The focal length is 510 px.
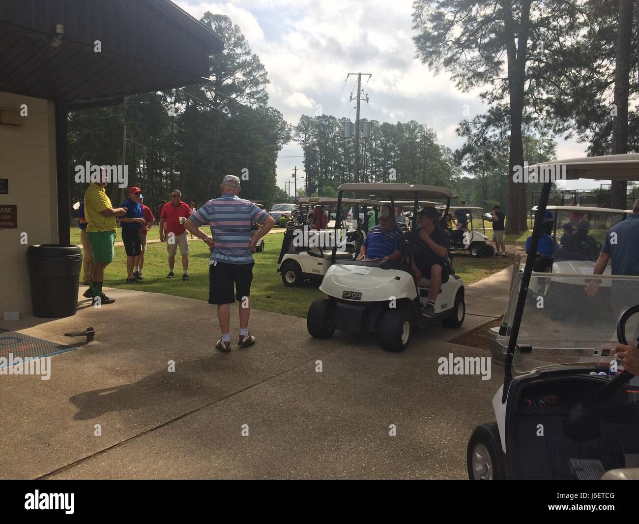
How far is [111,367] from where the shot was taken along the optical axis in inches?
192

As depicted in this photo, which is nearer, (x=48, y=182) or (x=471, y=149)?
(x=48, y=182)

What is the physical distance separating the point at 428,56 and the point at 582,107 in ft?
23.8

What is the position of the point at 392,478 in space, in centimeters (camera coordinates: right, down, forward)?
(43, 129, 304)

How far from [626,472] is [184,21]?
7.30 meters

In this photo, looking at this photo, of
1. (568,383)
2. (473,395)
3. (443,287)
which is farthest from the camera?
(443,287)

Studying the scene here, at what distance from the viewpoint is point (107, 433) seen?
140 inches

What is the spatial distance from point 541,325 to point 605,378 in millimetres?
388

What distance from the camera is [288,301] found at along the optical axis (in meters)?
8.41

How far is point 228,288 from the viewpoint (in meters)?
5.46

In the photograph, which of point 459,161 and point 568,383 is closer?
point 568,383

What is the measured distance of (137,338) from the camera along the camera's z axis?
5887 mm

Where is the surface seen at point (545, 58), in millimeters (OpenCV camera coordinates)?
(9721, -8740, 21953)

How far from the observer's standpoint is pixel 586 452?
8.20 ft

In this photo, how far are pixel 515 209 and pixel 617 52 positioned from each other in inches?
498

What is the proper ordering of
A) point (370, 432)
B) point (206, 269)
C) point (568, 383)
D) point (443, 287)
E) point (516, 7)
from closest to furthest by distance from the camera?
1. point (568, 383)
2. point (370, 432)
3. point (443, 287)
4. point (206, 269)
5. point (516, 7)

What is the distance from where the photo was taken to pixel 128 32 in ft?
21.0

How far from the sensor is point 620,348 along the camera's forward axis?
2.20 meters

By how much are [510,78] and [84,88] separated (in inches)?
778

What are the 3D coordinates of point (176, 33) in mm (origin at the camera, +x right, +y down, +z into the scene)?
(-1980, -3158, 7062)

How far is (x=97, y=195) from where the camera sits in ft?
23.5

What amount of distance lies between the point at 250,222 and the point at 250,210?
128mm
